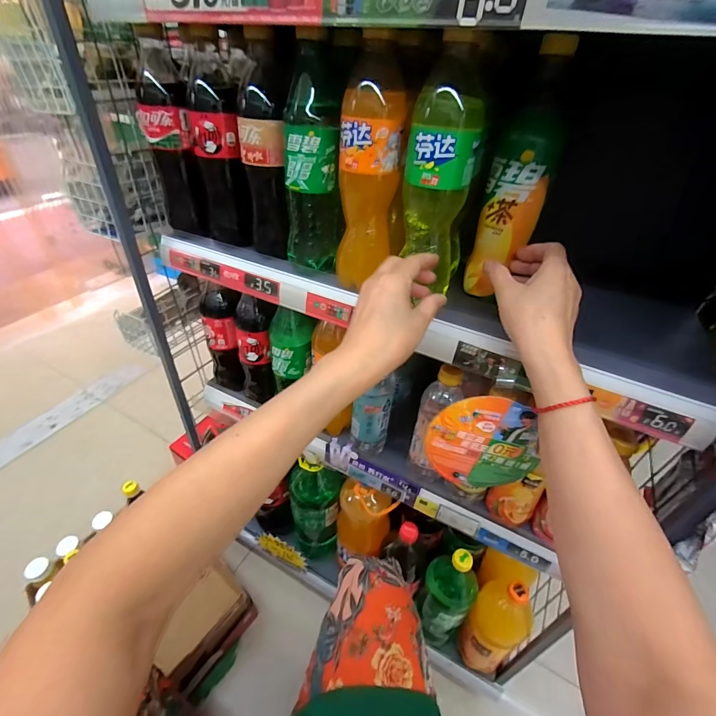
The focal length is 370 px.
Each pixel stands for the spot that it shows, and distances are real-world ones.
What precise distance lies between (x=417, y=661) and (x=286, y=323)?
19.42 inches

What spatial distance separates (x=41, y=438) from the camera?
1.15 m

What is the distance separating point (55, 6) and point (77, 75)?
0.191 feet

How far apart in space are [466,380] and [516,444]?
20.1cm

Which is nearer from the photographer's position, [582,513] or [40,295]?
[582,513]

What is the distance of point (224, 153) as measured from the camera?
45.7 centimetres

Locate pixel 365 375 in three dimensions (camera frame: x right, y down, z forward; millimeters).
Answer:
(6, 13, 275)

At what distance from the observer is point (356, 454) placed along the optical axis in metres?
0.61

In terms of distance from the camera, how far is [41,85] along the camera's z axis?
452mm

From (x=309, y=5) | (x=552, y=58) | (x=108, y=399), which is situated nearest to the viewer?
(x=309, y=5)

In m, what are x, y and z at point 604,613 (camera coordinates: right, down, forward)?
(0.159, 0.166, 0.240)

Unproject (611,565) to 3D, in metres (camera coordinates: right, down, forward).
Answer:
(0.165, 0.135, 0.241)

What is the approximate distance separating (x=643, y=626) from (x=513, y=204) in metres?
0.35

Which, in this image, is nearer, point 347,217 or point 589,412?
point 589,412

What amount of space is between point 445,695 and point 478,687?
0.632 feet

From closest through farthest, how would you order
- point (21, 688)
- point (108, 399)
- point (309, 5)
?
1. point (21, 688)
2. point (309, 5)
3. point (108, 399)

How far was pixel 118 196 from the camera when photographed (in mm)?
506

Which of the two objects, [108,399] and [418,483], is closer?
[418,483]

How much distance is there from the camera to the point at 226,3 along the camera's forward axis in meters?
0.32

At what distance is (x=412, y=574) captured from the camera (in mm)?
648

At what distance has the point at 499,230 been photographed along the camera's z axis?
39.0cm

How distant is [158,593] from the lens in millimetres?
211

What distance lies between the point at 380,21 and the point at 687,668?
466 mm
